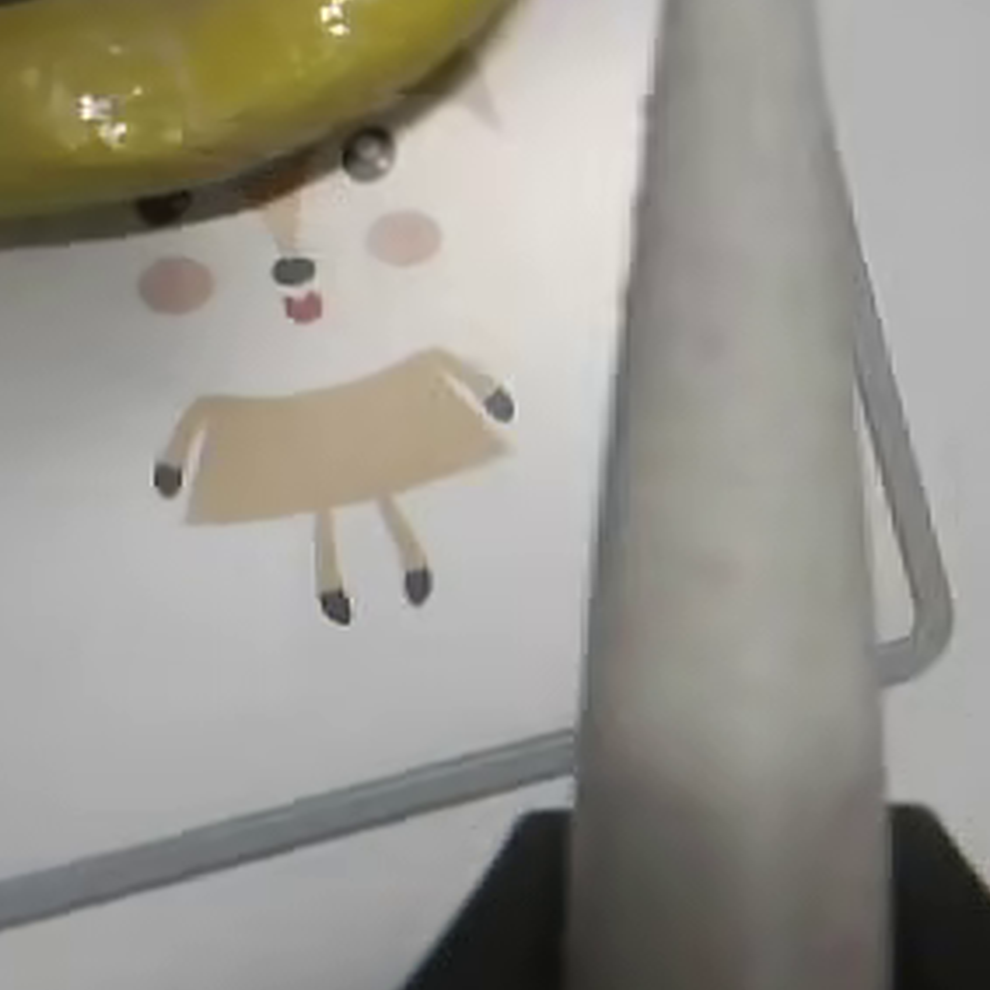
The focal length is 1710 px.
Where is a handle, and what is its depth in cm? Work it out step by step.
Position in the image: (736, 620)
Edges: (589, 640), (869, 640)
Apparent size = 869 − 589 = 280 px
Actual size ≈ 1.7 cm
Depth = focal length × actual size / apparent size = 1710 × 1.7 / 280 = 10.4 cm
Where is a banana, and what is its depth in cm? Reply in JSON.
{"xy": [117, 43], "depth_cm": 29.4}
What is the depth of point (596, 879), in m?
0.10
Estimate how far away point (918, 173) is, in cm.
34.9
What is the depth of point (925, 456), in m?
0.35
